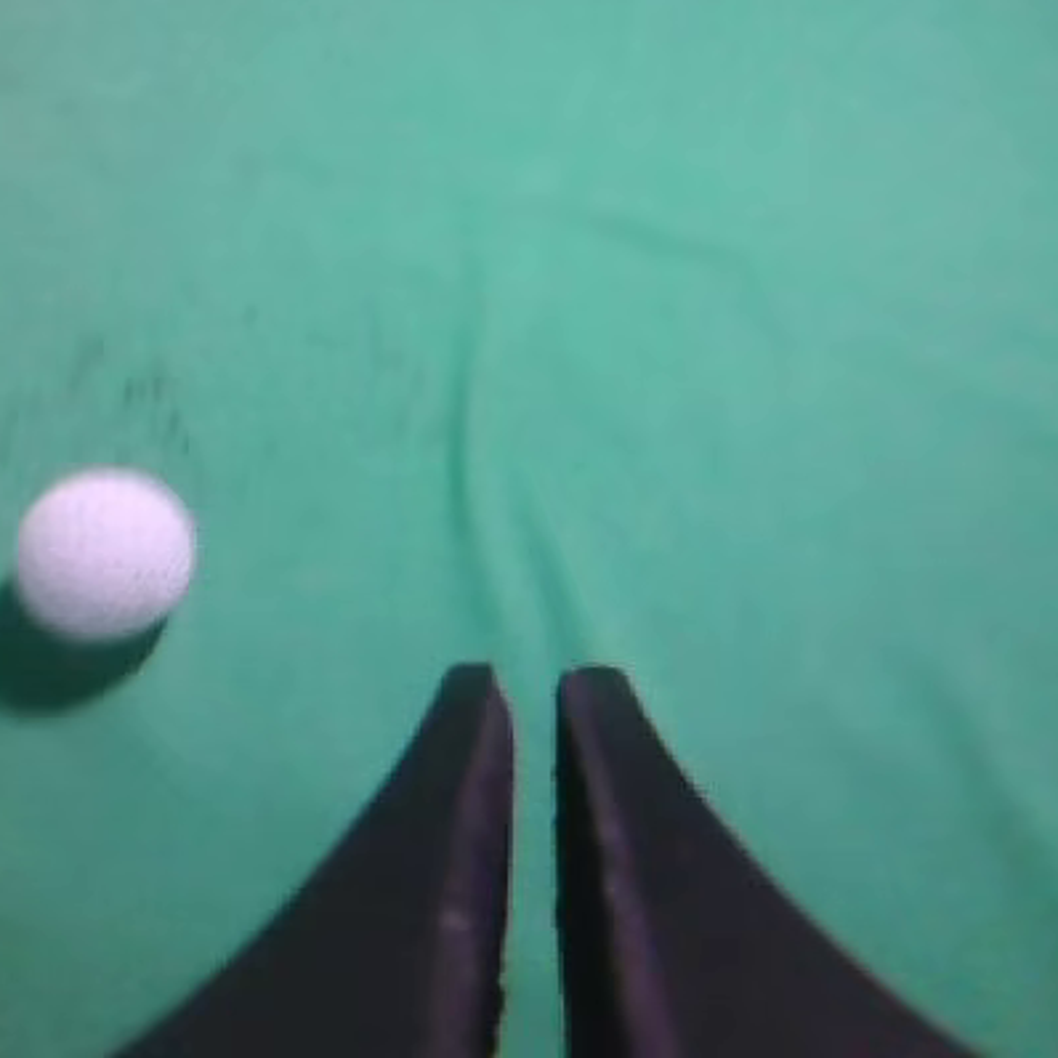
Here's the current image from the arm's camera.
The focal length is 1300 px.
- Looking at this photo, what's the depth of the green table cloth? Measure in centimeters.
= 37.8
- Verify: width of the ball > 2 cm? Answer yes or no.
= Yes.
